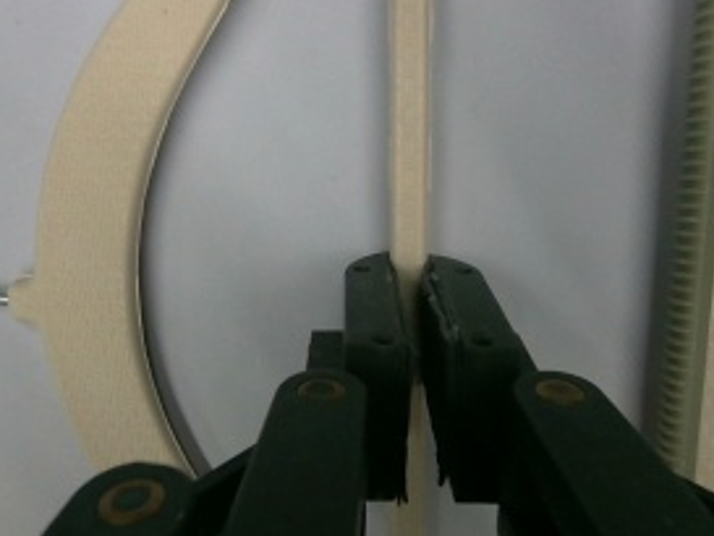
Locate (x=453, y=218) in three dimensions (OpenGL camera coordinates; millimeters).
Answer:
(18, 9, -104)

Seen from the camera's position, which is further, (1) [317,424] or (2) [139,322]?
(2) [139,322]

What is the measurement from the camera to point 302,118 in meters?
0.101

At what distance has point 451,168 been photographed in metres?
0.102

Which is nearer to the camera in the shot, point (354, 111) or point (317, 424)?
point (317, 424)

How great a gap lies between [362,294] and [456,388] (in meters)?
0.020

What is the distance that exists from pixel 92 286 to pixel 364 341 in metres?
0.062

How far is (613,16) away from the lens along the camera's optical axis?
9.8 centimetres

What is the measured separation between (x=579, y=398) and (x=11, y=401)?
104mm

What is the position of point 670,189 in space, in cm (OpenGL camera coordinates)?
(5.7, 1.4, -10.3)

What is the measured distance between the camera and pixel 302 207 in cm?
10.4

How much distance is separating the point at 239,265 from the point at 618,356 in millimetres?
74

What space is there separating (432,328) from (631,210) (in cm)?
5.1

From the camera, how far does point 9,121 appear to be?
0.101 m

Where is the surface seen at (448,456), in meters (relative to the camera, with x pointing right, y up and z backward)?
(0.012, -0.024, -0.072)

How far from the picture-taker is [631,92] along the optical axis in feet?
0.328

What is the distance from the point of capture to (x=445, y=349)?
0.070 m

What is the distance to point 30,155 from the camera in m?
0.102

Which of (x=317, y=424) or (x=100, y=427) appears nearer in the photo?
(x=317, y=424)

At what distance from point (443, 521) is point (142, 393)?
0.061 meters

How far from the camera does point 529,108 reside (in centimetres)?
10.0
